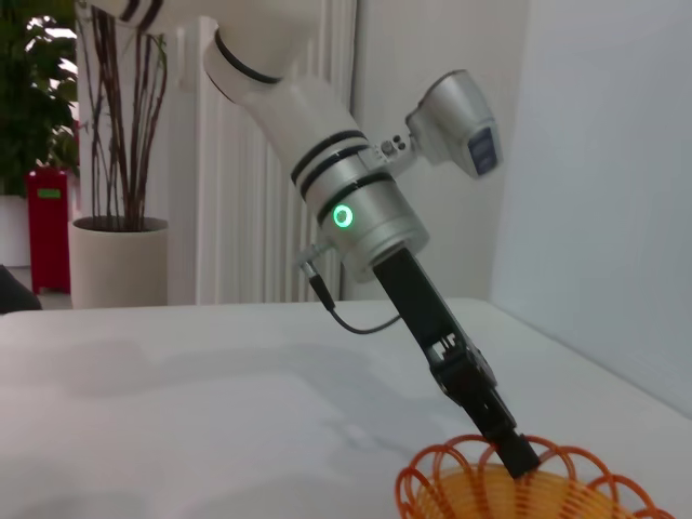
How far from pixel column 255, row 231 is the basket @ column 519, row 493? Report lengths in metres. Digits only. 1.573
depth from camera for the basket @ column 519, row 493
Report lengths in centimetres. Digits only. 36.9
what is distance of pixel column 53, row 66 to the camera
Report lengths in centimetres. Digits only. 300.8
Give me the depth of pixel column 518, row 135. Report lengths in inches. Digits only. 32.9
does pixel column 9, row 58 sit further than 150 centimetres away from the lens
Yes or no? Yes
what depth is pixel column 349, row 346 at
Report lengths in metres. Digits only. 0.679
